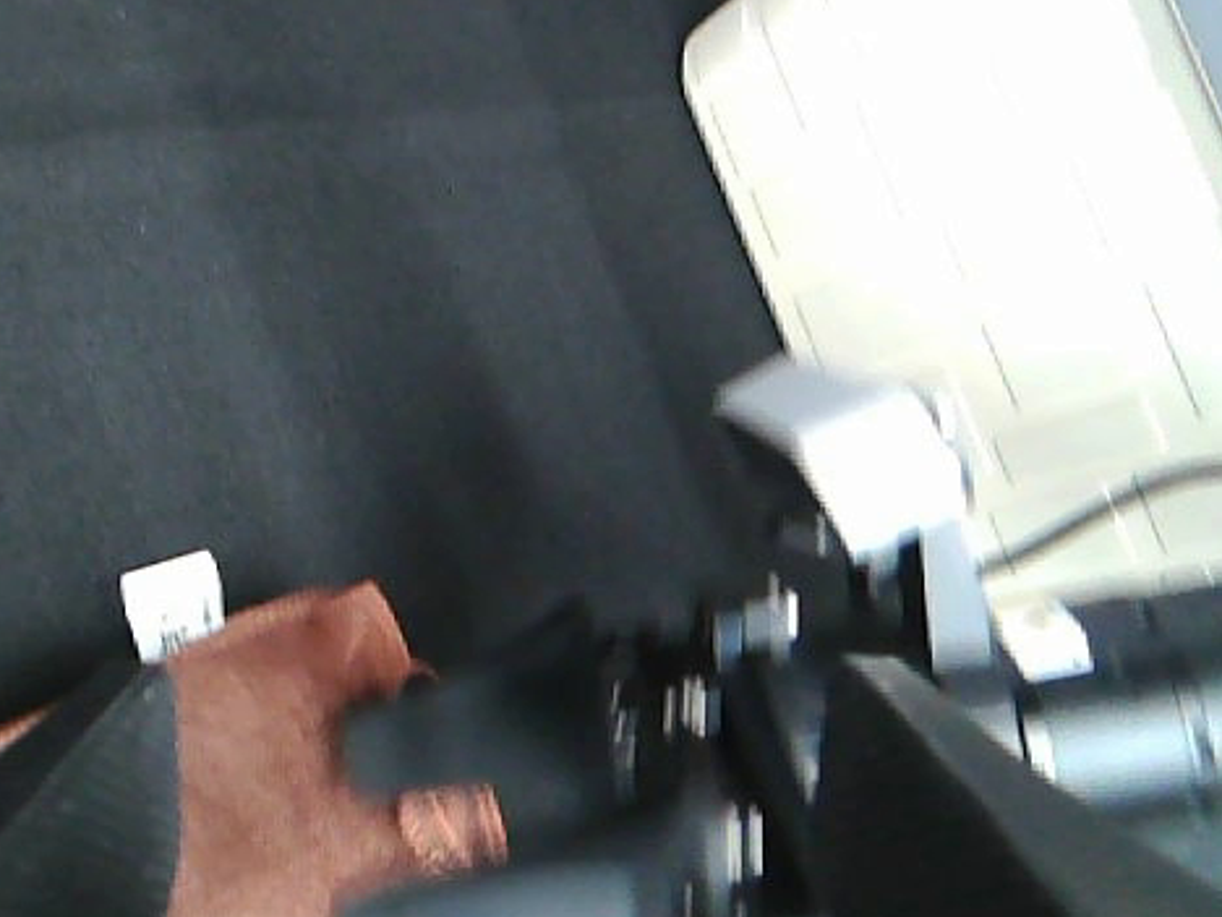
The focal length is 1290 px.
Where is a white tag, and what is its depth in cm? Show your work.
Location: (171, 607)
Endpoints: (125, 621), (223, 593)
Size in the image = sqrt((223 - 125)**2 + (621 - 593)**2) = 102 px
Physical size ~ 2.7 cm
Depth = focal length * physical size / size in the image = 1290 * 2.7 / 102 = 34.1 cm
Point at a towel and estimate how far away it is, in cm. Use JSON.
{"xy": [265, 889], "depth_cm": 33.3}
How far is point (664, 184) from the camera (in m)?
0.541
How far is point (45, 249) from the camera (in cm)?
35.5
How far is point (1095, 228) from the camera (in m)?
0.445
